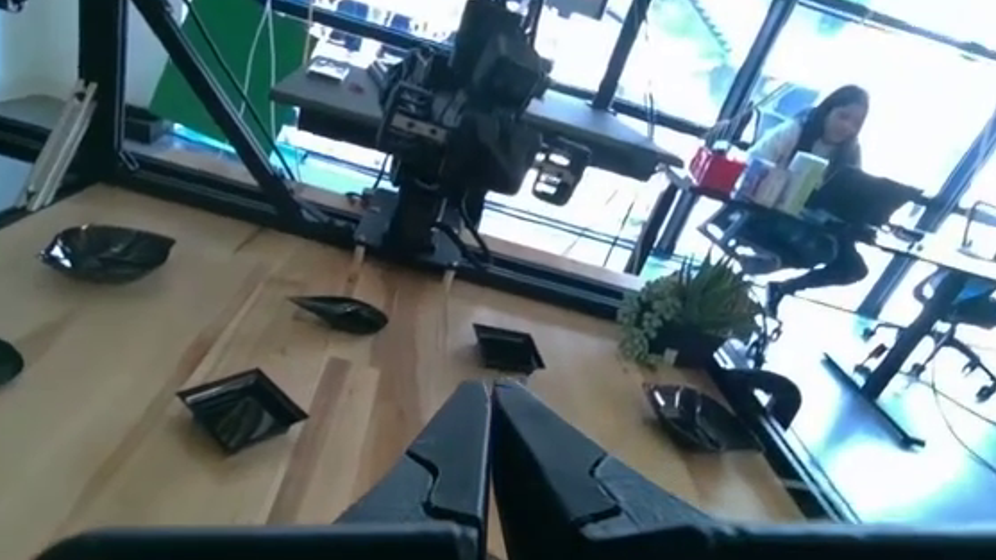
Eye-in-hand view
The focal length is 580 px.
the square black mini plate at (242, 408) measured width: 2.3 in
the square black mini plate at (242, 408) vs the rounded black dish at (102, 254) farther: The rounded black dish
